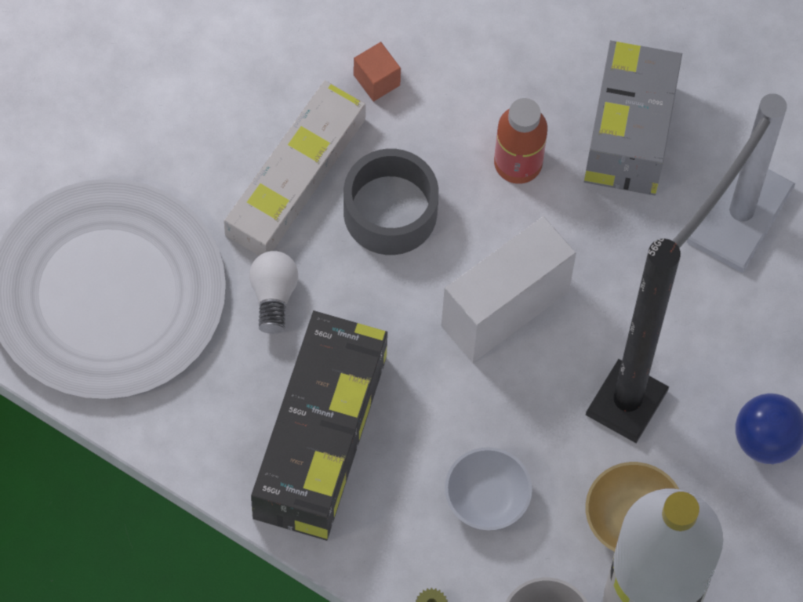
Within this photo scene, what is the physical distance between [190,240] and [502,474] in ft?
1.245

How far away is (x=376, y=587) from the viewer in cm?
290.6

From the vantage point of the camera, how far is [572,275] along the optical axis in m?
2.982

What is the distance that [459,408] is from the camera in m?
2.974

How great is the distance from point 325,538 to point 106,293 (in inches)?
12.83

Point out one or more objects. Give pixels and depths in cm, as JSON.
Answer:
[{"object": "box", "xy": [319, 426], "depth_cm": 289.0}, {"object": "block", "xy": [376, 71], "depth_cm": 306.2}]

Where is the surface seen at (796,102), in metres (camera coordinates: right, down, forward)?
(0.392, -0.197, 3.104)

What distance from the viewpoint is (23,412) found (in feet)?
12.661

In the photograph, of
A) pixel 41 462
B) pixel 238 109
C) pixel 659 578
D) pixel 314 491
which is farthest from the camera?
pixel 41 462

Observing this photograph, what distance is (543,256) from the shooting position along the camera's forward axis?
2.929 meters

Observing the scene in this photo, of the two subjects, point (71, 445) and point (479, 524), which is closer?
point (479, 524)

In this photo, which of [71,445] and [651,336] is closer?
[651,336]

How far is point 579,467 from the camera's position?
2954mm

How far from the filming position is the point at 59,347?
298.2 centimetres

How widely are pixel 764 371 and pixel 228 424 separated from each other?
515mm

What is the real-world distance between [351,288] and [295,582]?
0.847 m

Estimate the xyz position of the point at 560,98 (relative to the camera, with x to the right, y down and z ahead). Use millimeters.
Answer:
(157, -201, 3100)

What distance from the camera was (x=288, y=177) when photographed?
3021 mm
